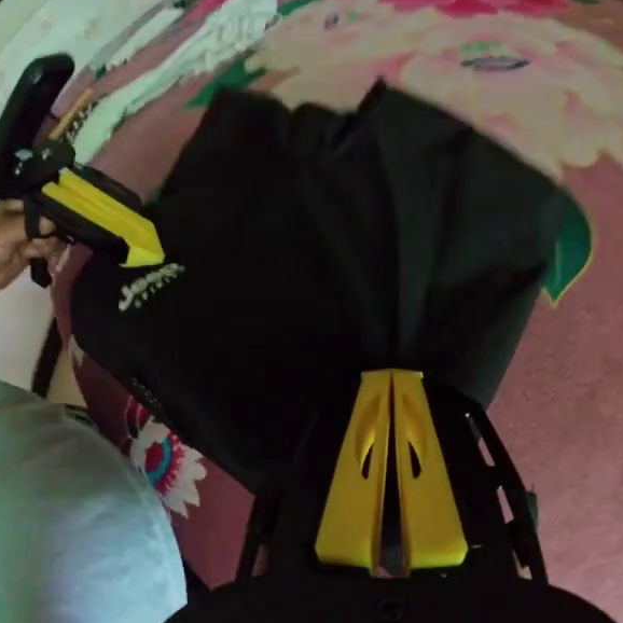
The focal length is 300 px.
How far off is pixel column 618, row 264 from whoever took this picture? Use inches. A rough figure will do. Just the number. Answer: 8
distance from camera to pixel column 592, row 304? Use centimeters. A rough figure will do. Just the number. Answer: 21
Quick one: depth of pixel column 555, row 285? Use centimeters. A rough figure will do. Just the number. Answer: 23
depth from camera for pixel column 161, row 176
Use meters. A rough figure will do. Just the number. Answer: 0.49
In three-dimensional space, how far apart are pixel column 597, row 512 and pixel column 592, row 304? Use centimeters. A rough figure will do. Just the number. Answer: 22
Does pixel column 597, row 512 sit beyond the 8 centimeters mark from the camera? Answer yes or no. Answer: Yes.
